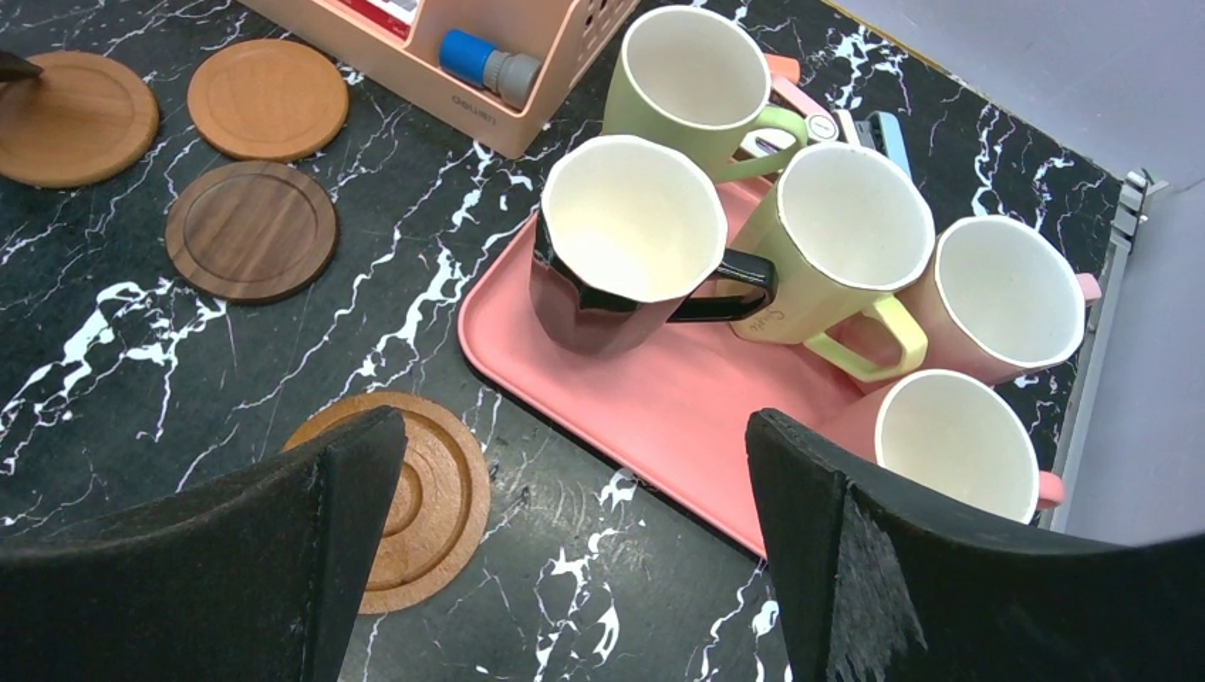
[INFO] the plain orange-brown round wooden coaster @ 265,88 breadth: 91 mm
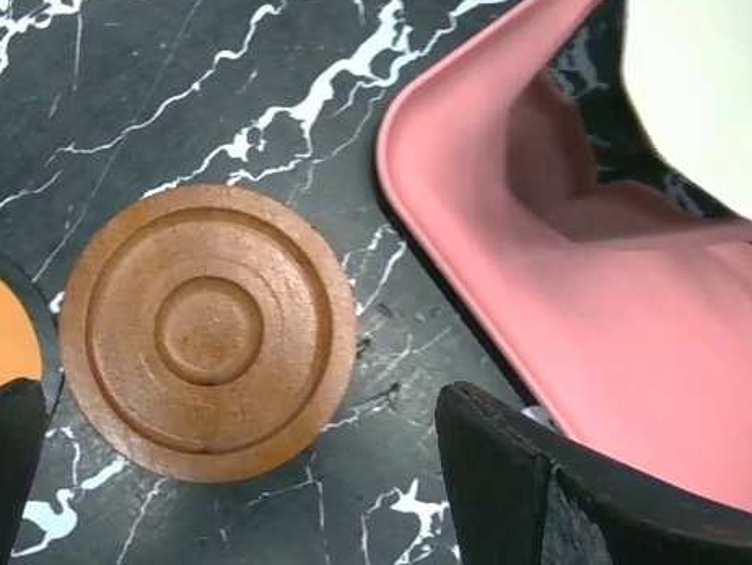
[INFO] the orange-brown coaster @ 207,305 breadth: 108 mm
